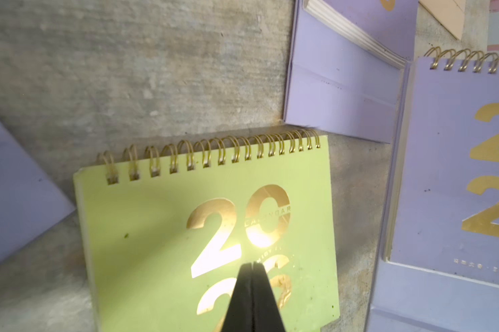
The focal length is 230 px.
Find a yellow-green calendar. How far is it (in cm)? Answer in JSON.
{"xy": [178, 233], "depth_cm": 11.1}
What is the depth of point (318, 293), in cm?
16.6
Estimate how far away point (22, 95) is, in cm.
8.8
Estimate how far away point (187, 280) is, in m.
0.114
